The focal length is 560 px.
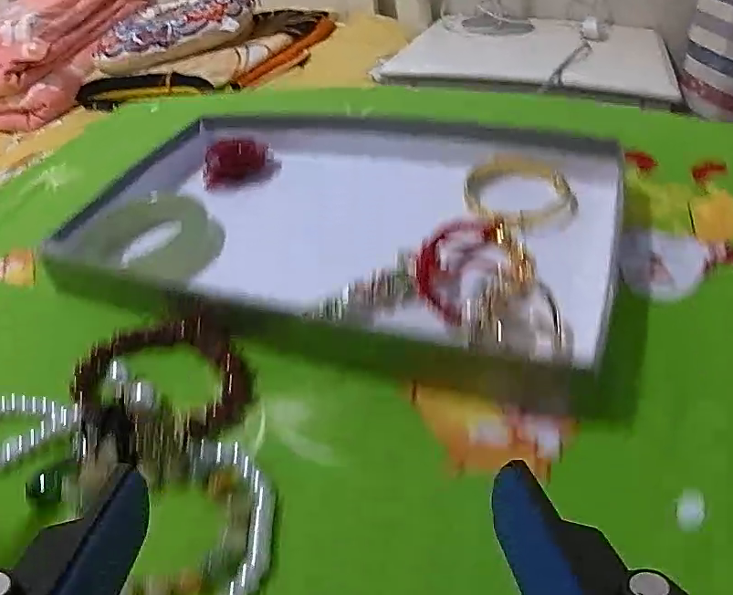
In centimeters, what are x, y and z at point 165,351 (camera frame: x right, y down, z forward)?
(-9.3, 2.5, 24.8)

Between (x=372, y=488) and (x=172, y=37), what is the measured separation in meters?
1.057

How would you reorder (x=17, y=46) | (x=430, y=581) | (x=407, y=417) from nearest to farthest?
(x=430, y=581) → (x=407, y=417) → (x=17, y=46)

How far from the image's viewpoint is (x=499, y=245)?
0.261 meters

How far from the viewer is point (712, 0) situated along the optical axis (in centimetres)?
71.2

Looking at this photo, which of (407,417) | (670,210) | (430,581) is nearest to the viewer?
(430,581)

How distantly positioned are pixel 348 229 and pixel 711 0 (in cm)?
86.2

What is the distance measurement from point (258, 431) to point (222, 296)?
0.056m

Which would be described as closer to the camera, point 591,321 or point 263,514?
point 263,514

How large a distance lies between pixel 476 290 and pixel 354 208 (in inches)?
3.85

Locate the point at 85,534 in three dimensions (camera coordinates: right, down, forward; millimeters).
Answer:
(-46, 39, 79)

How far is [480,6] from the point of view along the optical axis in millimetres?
1104

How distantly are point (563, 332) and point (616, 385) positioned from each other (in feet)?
0.104

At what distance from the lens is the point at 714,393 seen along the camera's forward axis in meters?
0.188

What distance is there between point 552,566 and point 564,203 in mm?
228

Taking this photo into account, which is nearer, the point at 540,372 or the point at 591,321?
the point at 540,372

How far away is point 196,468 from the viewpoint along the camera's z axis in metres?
0.192

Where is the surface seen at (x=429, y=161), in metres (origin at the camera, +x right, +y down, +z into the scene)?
(0.039, -0.083, 0.334)

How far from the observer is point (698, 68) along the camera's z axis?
2.569ft

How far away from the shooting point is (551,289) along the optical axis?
242mm

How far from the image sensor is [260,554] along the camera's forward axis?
0.165 m

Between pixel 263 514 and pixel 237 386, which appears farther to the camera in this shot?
pixel 237 386

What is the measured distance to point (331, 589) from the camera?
157 millimetres
